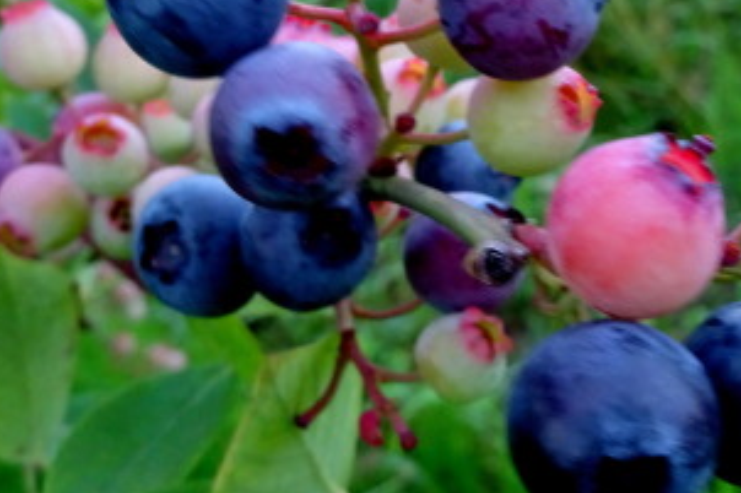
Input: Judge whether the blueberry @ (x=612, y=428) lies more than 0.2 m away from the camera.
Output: no
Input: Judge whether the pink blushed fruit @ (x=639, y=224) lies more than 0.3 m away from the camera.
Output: no
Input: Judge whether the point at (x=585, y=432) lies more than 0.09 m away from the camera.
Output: yes
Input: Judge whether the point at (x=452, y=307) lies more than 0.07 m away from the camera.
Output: yes
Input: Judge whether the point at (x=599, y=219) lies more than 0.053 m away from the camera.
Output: yes
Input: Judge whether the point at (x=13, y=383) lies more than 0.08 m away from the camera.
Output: yes
